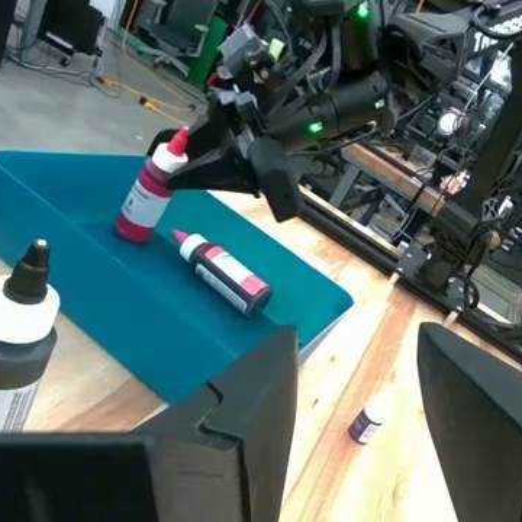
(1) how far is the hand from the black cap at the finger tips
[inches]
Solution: 5.4
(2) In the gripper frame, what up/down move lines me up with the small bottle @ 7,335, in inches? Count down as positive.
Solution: 1.2
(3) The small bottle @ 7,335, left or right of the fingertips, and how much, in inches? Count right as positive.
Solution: -5.1
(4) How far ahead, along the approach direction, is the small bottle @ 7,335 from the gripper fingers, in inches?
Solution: 2.4
